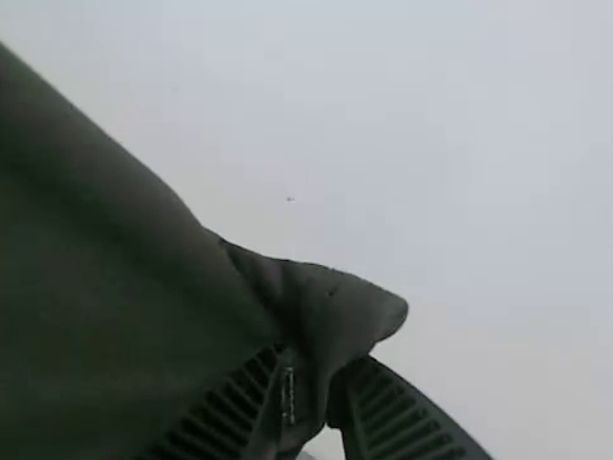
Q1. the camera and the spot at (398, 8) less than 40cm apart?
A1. Yes

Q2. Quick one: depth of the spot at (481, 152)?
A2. 29.6cm

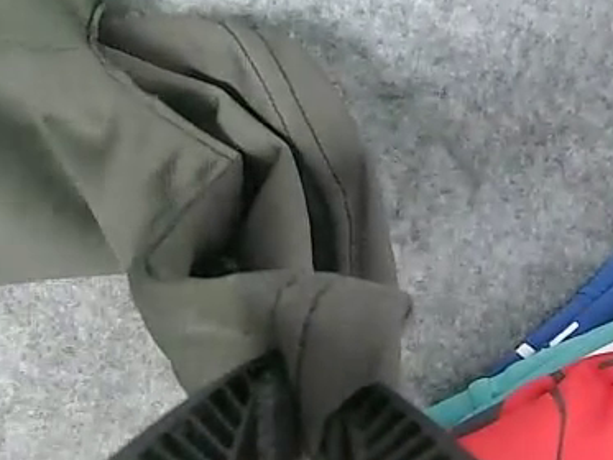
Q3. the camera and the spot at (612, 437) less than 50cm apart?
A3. Yes

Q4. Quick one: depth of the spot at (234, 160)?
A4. 21.4cm

